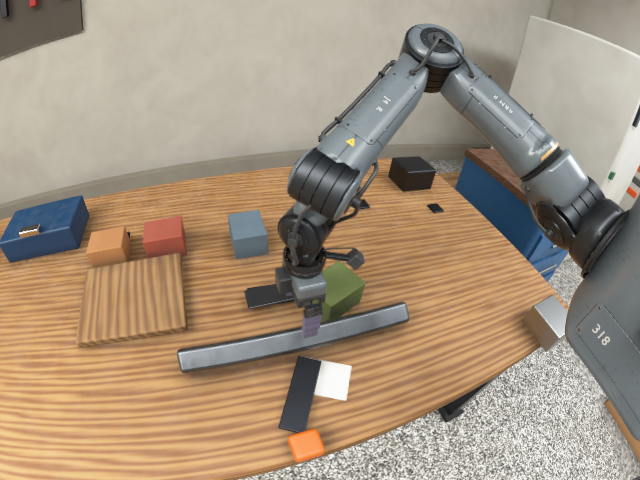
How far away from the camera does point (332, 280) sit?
28.05 inches

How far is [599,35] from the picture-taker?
7.095ft

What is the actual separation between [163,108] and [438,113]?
2822 millimetres

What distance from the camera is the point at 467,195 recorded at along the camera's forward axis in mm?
1675

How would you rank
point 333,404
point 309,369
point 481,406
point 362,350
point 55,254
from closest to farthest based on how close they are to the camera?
point 333,404
point 309,369
point 362,350
point 55,254
point 481,406

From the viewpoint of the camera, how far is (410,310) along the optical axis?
0.758m

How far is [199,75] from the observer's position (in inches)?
87.03

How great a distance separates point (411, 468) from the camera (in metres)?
1.127

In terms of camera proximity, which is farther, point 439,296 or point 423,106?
point 423,106

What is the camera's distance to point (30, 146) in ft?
6.228

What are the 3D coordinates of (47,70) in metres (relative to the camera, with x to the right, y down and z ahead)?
(-2.126, -1.323, 1.613)

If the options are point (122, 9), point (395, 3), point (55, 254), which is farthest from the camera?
point (395, 3)

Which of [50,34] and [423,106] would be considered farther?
[423,106]

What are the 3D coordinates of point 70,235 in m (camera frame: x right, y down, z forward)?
(-0.738, -0.013, 0.751)

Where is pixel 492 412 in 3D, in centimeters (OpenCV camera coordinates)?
(89.0, 89.0, 132.6)

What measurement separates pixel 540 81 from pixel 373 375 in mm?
2722

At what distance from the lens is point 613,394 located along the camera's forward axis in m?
0.298

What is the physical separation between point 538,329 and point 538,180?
1.674ft

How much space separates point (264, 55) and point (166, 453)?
2646 mm

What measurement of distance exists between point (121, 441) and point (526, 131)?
34.25 inches

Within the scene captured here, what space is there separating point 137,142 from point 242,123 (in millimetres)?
942

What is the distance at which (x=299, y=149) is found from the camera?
3008 millimetres

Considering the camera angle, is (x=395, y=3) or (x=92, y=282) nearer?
(x=92, y=282)
